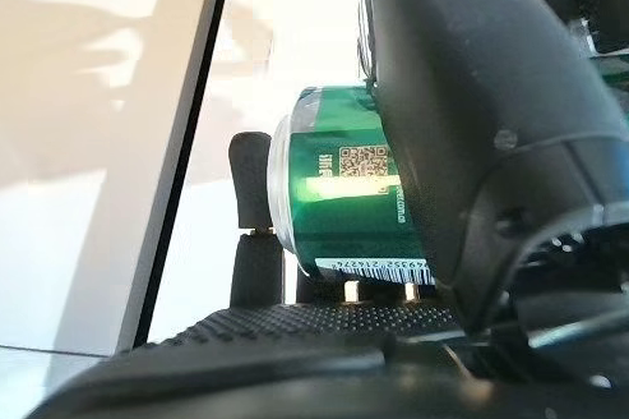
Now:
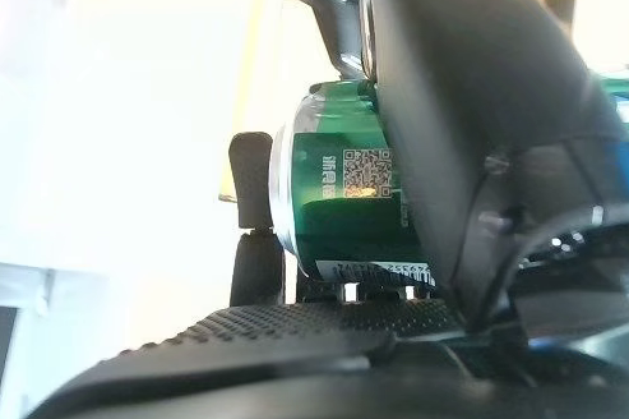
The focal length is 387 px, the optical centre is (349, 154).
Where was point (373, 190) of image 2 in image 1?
moved
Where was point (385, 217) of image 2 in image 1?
moved
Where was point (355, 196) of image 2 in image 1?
moved
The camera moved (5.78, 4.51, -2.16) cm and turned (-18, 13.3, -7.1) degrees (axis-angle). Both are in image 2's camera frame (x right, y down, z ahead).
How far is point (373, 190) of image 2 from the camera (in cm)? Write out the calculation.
Same point in image 1: it moved, so can't triangulate
Estimated depth ≈ 8.2 cm
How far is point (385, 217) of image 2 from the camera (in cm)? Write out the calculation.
Same point in image 1: it moved, so can't triangulate
Estimated depth ≈ 8.2 cm
